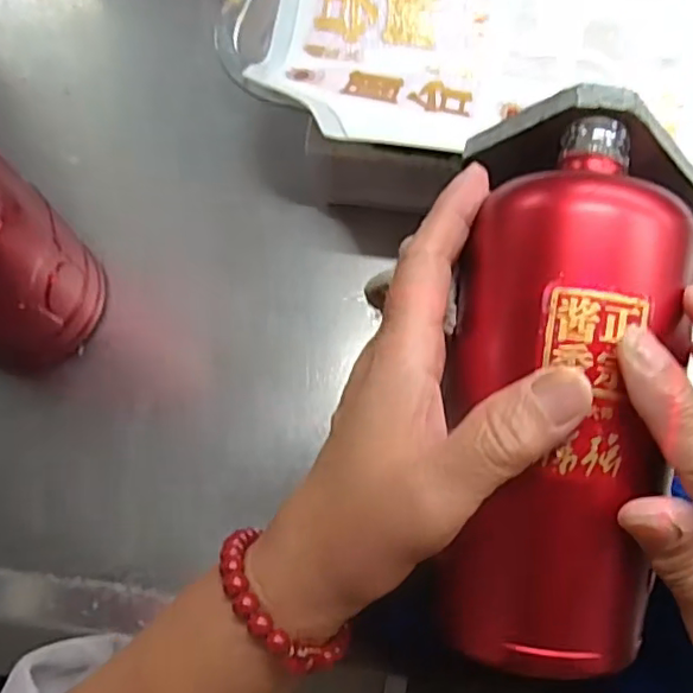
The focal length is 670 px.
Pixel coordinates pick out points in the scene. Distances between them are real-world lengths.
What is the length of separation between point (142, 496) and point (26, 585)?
0.06m

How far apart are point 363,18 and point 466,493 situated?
10.71 inches

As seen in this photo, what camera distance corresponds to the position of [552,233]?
0.22 meters

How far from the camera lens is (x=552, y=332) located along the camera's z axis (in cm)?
20.1

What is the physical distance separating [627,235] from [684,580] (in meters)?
0.11

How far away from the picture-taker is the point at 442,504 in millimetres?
184

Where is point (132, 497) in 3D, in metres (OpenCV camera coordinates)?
(-0.099, 0.076, 0.345)

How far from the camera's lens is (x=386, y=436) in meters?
0.20

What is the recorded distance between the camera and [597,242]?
8.69 inches

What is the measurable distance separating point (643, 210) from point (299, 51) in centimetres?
20.6

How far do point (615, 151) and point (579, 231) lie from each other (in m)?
0.04

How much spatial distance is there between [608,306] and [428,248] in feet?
0.20

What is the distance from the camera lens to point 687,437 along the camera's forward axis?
177 millimetres

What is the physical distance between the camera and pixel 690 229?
21.7cm

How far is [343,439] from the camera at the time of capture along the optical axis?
0.21 meters

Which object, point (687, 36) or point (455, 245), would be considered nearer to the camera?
point (455, 245)

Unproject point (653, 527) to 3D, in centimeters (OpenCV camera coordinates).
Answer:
(8.8, 5.2, 17.6)

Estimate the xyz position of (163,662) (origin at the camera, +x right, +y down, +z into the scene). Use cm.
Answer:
(-5.7, 10.3, 22.2)

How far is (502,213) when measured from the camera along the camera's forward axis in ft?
0.75
